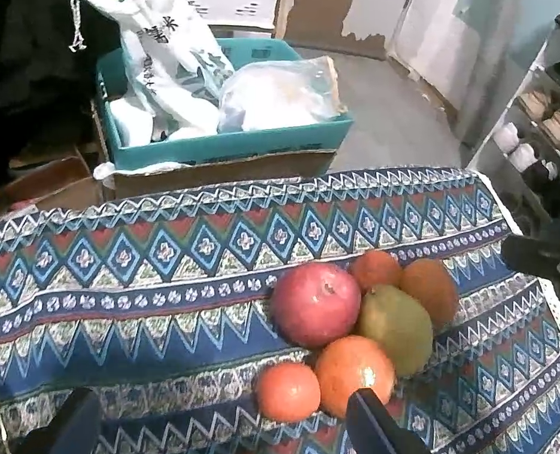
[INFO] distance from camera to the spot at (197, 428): 227mm.
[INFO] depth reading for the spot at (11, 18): 358mm.
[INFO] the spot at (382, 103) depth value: 1429mm.
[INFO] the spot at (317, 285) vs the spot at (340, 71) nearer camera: The spot at (317, 285).
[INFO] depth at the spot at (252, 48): 650mm.
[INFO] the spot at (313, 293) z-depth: 268mm.
